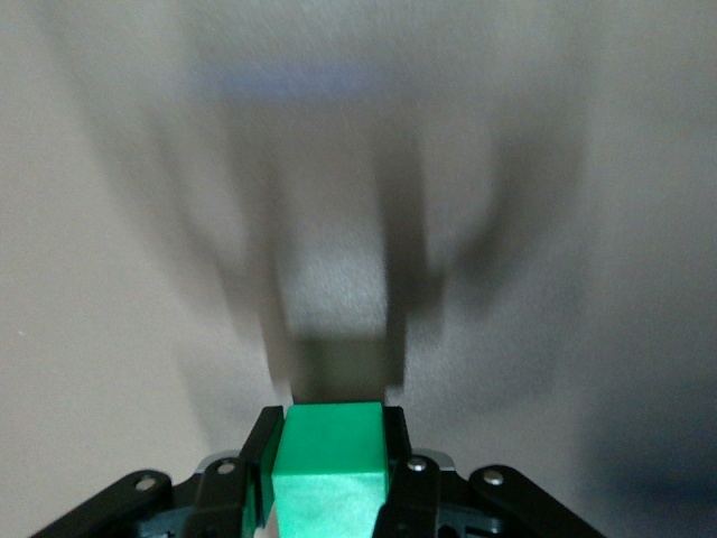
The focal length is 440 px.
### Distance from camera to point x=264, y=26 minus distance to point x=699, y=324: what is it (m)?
-0.042

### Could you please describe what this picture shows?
A black robotic gripper is holding a green block in front of a plain greyish surface, with blurry shadows cast across it.

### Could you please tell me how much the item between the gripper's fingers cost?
Sorry, the photo can't tell me that.

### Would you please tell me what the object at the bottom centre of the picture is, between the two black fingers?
It is a green block that looks like a cube.

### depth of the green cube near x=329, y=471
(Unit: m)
0.126

